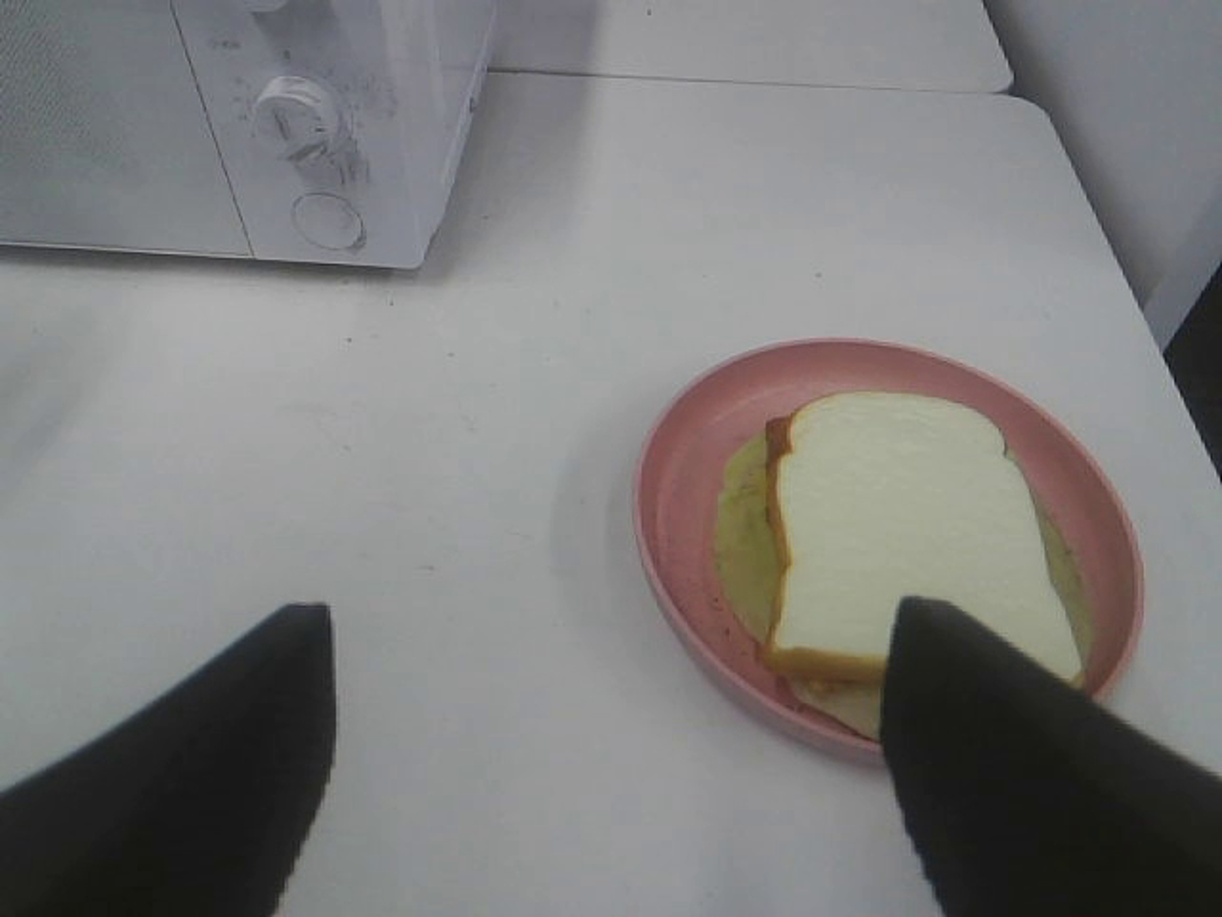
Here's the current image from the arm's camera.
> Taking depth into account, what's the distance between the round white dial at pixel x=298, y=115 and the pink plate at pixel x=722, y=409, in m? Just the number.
0.239
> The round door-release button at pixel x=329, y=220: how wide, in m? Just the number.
0.036
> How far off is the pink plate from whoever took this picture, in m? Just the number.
0.461
